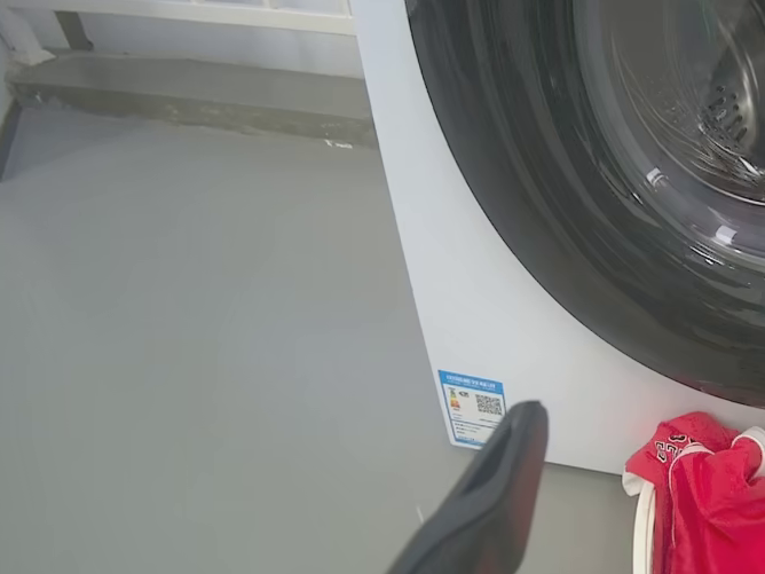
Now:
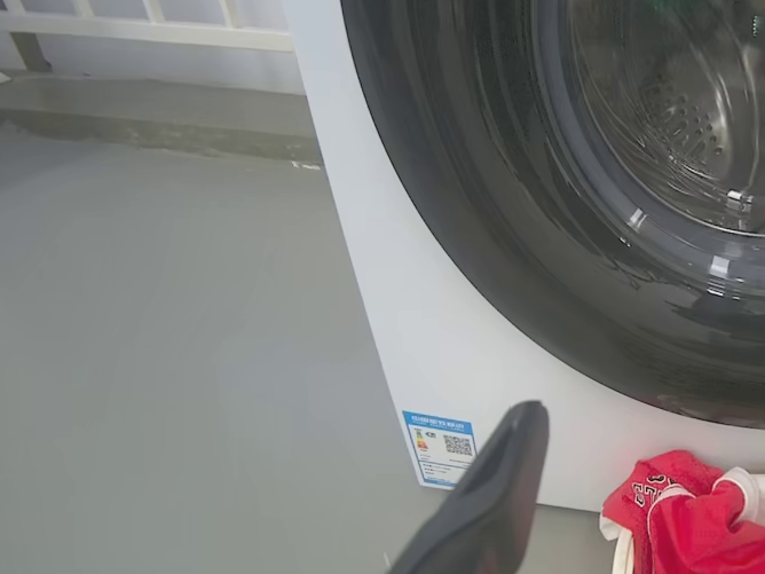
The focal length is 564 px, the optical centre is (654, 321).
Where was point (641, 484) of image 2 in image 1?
[664, 442]
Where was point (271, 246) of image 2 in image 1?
[308, 220]
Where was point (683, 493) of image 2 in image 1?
[703, 450]
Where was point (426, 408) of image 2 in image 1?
[461, 369]
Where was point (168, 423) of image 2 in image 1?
[214, 382]
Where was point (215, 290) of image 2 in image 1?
[255, 260]
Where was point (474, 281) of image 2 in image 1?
[512, 242]
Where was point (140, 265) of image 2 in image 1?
[183, 235]
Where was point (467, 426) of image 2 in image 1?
[499, 386]
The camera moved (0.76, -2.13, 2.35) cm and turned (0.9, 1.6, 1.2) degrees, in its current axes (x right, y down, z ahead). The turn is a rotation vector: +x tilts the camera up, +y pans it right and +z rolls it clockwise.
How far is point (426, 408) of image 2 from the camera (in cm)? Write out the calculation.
Same point in image 1: (461, 369)
Lens distortion: small
Without the rotation = (461, 369) rotated by (-0.9, -1.6, -1.2) degrees = (444, 383)
Parallax in y = 383 - 408 = -25 px
Pixels from centre = 383 - 321 = 62 px
Depth = (focal length * move down - pixels from centre * move ahead) / parallax = (564 * (-2.13) - 62 * 2.35) / (-25) = (-1201.32 - 145.7) / (-25) = -1347.02 / (-25) = 53.9 cm
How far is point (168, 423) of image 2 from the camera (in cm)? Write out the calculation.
Same point in image 1: (214, 382)
Lens distortion: too large to triangulate
Depth ≈ 62.6 cm
